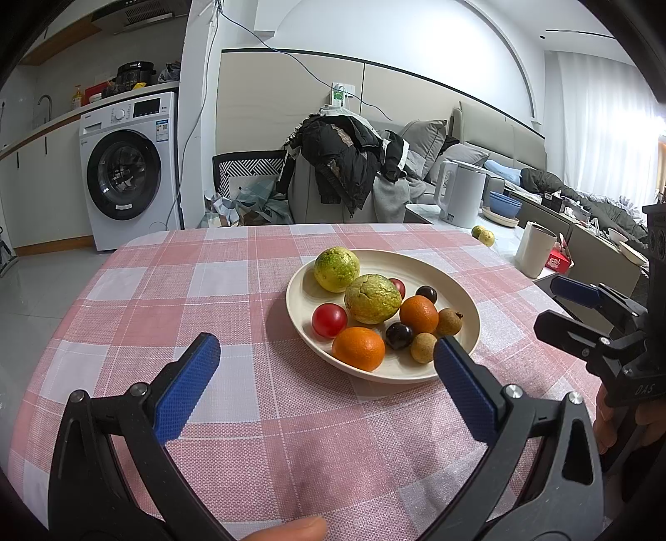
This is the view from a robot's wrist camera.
[INFO] point x=501, y=147/point x=304, y=216 closer to camera: point x=304, y=216
[INFO] deeper of point x=333, y=371 and point x=184, y=395: point x=333, y=371
[INFO] point x=336, y=465 distance to camera: 5 in
[INFO] point x=317, y=189 camera distance: 43 in
